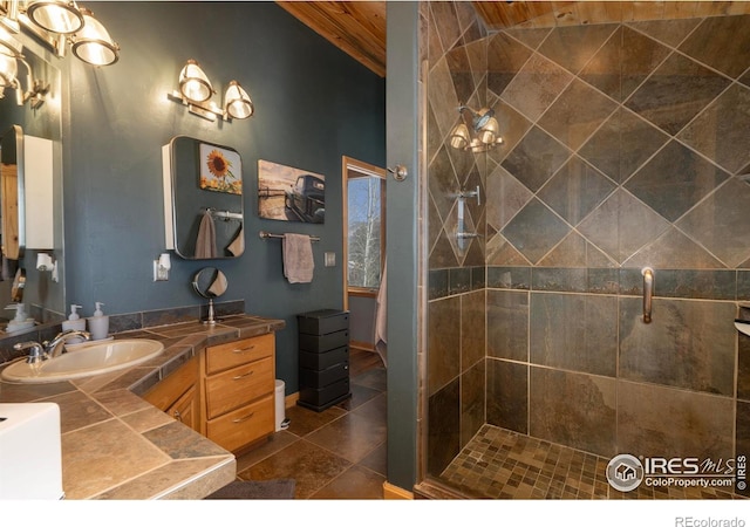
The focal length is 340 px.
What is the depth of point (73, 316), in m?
1.473
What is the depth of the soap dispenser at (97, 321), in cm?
153.6
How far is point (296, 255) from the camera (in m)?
2.594
